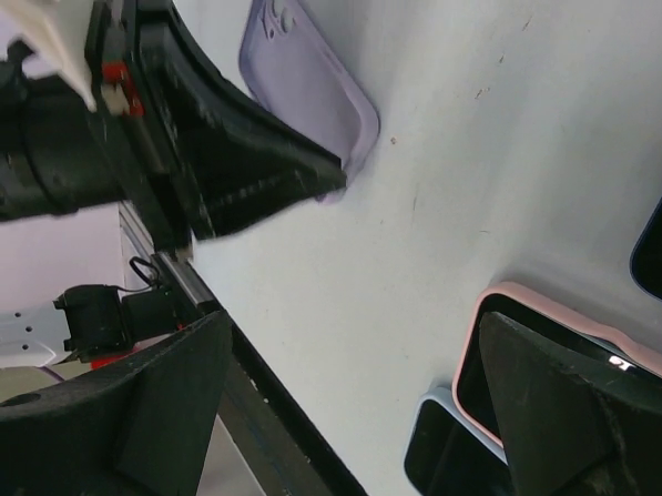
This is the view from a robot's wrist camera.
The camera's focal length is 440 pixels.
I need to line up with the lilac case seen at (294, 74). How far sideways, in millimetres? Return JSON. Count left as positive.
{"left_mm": 44}
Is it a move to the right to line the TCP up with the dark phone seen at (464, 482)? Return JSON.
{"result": true}
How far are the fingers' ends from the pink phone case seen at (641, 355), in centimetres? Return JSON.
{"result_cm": 10.1}
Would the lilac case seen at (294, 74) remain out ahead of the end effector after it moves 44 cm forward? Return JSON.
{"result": false}
